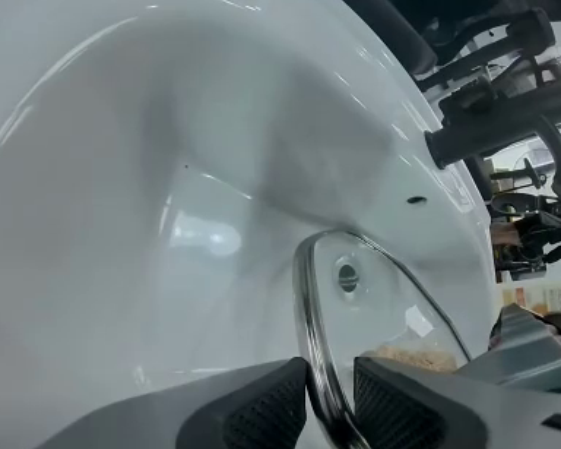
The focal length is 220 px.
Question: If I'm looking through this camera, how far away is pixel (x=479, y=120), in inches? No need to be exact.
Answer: 6 in.

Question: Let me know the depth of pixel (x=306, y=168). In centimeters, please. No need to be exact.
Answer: 18 cm.

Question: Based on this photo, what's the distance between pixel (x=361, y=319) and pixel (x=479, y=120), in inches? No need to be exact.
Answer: 10 in.

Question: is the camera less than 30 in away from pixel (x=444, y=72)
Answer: Yes.

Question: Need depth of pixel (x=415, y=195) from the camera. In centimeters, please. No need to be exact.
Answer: 20 cm.

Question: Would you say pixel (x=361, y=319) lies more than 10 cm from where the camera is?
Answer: Yes.

